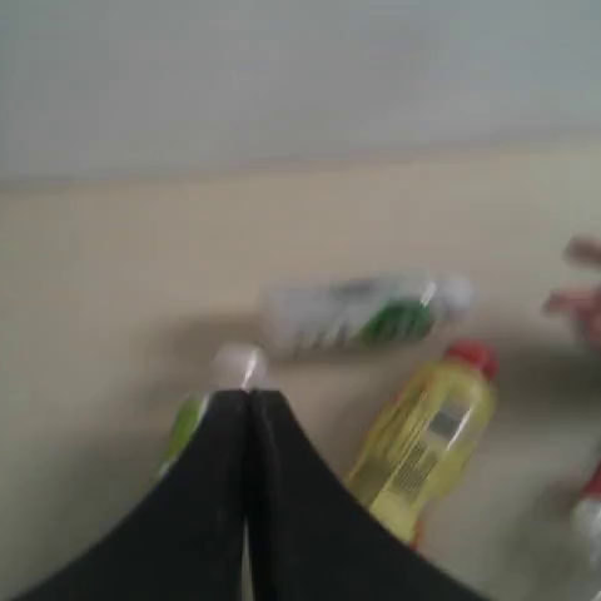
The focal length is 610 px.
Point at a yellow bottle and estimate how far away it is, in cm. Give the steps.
Pixel: (420, 443)
Edges: (387, 405), (466, 459)
Size in pixels = sqrt((466 - 387)**2 + (459 - 405)**2) = 96 px
True size ~ 6.8 cm
Distance = focal length * true size / size in pixels = 610 * 6.8 / 96 = 43.2 cm
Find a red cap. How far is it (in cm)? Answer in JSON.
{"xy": [470, 351], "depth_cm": 53.1}
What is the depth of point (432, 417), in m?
0.454
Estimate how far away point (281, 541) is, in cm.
7.0
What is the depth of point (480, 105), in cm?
66.8
